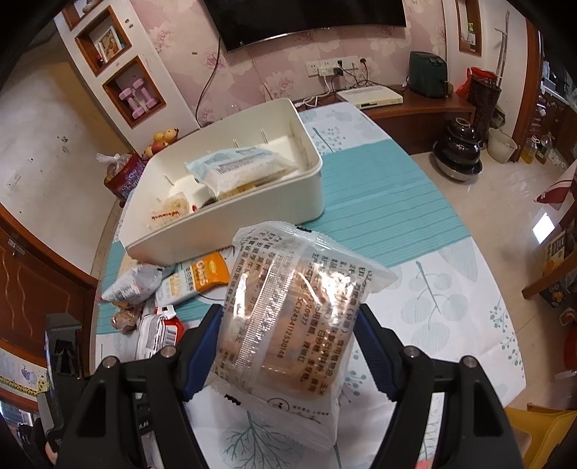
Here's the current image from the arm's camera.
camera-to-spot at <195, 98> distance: 1.026 meters
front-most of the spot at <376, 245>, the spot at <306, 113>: The spot at <376, 245>
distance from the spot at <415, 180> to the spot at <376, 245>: 0.134 meters
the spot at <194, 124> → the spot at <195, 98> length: 0.176 meters
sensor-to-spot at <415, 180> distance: 0.278 meters
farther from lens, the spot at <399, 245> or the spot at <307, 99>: The spot at <307, 99>
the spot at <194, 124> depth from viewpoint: 1.092 meters
